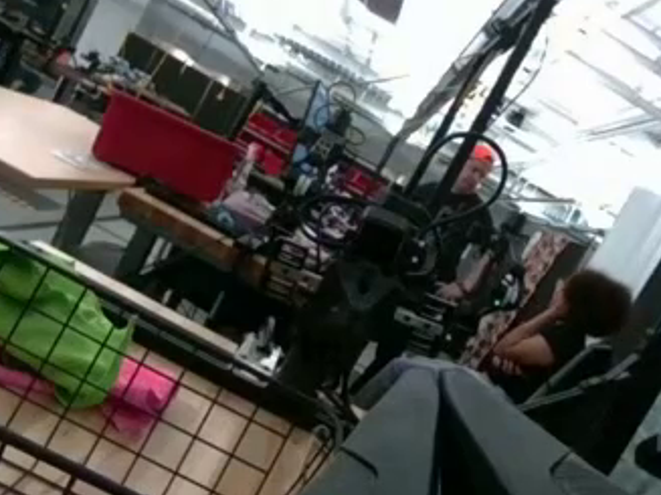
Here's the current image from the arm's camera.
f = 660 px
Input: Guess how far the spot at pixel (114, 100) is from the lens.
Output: 211.4 centimeters
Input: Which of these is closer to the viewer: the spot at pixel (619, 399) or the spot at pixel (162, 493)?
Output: the spot at pixel (162, 493)
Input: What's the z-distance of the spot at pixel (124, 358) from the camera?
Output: 60.0 centimeters
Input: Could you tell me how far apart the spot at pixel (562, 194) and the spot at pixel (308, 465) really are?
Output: 423.2 centimeters
